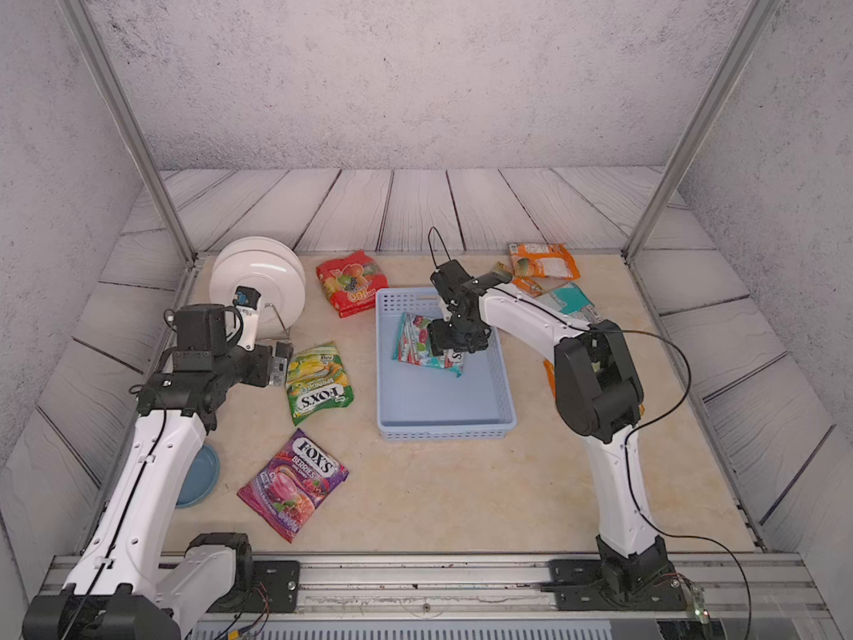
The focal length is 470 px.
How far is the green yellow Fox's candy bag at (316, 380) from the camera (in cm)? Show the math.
Edge pixels: (305, 349), (326, 412)
Actual span ~ 14.5 cm
Apparent span = sqrt((326 - 305)**2 + (412 - 349)**2) = 66 px
Distance = focal length * actual span / apparent span = 470 * 14.5 / 66 = 103.3 cm
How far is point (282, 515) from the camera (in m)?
0.80
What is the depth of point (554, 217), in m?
1.18
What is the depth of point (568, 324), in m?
0.62
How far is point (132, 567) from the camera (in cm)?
40.1
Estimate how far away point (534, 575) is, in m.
0.77
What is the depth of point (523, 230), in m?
1.21
